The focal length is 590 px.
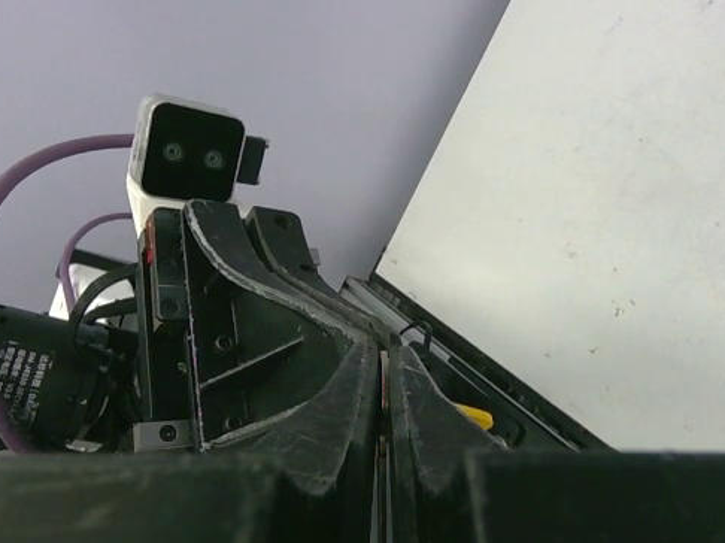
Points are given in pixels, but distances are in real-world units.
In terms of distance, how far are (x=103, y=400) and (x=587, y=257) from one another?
18.05 inches

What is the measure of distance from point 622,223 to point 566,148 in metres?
0.123

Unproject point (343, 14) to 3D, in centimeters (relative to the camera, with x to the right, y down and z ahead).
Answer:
(-2.2, -31.8, 73.3)

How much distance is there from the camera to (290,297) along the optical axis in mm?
191

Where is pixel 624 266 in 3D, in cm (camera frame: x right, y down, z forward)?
(24.7, -0.5, 54.0)

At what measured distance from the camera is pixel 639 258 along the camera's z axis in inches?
20.86

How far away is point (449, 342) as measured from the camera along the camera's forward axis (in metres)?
0.688

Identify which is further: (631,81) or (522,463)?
(631,81)

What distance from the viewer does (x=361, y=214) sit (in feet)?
2.785

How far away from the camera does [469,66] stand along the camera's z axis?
83.7cm

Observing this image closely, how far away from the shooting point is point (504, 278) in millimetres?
649

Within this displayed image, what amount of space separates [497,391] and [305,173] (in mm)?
379

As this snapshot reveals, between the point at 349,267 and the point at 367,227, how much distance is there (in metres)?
0.065

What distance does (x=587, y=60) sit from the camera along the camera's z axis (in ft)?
2.126

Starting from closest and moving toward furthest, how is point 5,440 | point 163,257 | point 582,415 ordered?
point 163,257 < point 5,440 < point 582,415

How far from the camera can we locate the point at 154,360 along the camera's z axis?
8.73 inches

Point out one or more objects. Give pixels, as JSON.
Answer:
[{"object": "yellow keyring", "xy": [475, 415]}, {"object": "key", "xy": [382, 496]}]

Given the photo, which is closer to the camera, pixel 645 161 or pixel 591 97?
pixel 645 161
